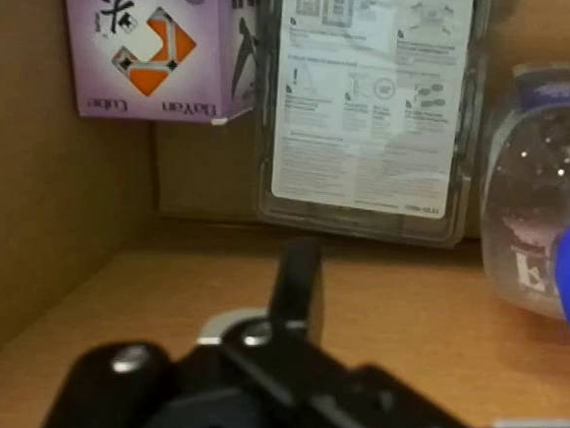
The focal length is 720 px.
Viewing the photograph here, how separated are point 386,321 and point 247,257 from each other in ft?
0.286

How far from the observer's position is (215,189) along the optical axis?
36.2cm

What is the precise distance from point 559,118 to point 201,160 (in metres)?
0.203

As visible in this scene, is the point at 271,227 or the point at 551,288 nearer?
the point at 551,288

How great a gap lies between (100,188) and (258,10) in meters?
0.103

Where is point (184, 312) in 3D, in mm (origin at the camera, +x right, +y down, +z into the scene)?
(-37, 37, 284)

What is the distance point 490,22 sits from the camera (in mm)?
303

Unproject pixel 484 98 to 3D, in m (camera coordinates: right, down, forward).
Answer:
(0.089, -0.051, 0.310)

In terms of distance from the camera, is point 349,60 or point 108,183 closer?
point 349,60

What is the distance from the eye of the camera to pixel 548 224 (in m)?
0.182

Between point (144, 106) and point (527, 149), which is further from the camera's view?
point (144, 106)

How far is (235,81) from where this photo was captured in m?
0.294

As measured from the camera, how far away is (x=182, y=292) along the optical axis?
11.85 inches

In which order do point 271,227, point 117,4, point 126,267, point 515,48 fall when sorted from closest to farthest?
point 117,4
point 515,48
point 126,267
point 271,227

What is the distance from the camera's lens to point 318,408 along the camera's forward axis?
0.091 meters

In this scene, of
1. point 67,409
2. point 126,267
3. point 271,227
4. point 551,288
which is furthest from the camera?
point 271,227

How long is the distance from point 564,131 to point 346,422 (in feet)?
0.436

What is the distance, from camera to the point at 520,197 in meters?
0.192

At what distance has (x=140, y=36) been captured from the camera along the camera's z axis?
283 millimetres

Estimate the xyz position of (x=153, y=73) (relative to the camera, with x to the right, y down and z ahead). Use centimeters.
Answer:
(-5.0, -5.4, 28.6)

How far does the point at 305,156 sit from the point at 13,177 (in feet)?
0.386

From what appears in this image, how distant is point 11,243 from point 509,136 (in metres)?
0.176

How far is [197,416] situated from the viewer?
0.115 m
